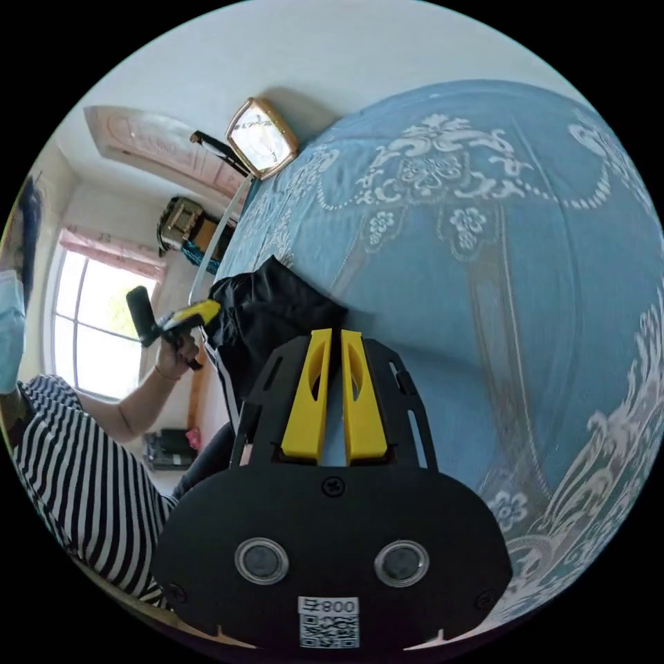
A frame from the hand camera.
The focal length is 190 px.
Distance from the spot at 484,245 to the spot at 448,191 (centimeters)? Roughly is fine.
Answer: 9 cm.
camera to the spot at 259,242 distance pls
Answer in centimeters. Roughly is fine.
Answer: 55 cm.
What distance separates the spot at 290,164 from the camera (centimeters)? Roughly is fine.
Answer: 60 cm.
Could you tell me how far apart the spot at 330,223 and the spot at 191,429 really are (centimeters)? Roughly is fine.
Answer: 401 cm.
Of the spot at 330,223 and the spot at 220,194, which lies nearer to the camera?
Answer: The spot at 330,223.
